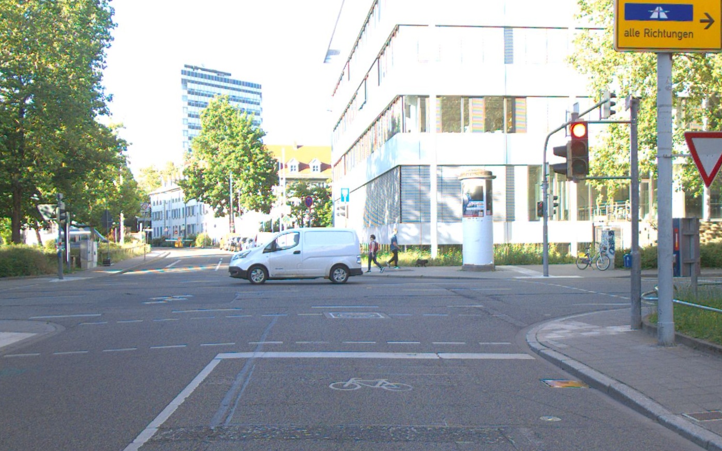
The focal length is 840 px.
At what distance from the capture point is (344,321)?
50.4 feet

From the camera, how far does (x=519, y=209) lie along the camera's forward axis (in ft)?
157

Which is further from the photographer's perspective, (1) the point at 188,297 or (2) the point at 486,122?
(2) the point at 486,122

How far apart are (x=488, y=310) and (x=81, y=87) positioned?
22.7 m

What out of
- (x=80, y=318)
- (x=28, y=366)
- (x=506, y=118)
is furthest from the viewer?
(x=506, y=118)

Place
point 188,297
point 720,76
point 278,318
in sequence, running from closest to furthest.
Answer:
point 278,318 → point 188,297 → point 720,76

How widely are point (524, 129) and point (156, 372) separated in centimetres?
4045

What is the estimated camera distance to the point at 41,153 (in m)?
38.6

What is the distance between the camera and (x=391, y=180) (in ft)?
166

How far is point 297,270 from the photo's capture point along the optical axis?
28125mm

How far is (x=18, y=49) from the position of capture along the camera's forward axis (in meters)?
39.7

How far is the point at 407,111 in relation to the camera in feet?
170

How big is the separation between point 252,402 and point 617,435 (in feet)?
10.9

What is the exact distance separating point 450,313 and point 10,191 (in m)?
34.7

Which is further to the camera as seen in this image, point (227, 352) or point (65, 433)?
point (227, 352)

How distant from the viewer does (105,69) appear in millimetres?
36102

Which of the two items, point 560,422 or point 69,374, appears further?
point 69,374

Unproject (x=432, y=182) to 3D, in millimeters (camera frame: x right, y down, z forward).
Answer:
(3999, -2332, 47370)

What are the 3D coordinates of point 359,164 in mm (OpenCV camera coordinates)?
(-126, -4832, 69358)

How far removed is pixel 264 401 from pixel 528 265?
104 ft

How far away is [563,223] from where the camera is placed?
4799cm

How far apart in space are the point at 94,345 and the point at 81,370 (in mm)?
2610

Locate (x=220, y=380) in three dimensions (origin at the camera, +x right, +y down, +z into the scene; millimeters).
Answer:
(-1542, 1630, 9257)
